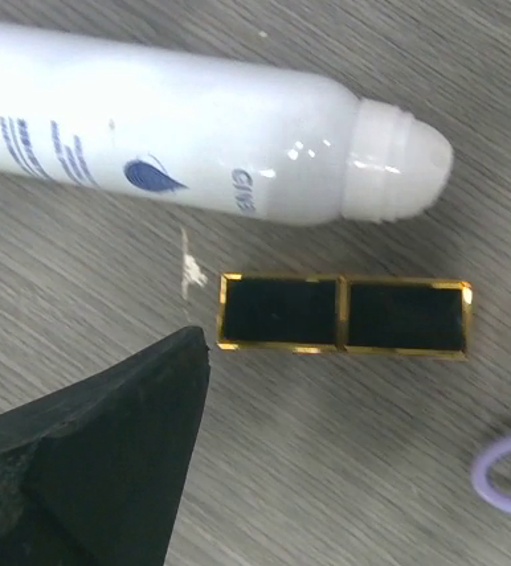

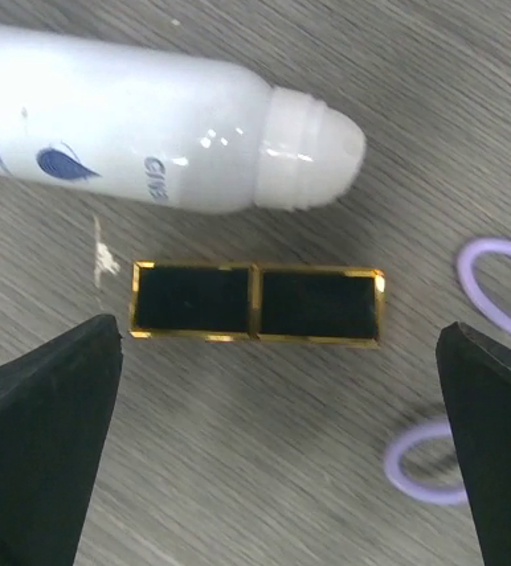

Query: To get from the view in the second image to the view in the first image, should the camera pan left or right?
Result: left
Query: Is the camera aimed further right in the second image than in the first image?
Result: yes
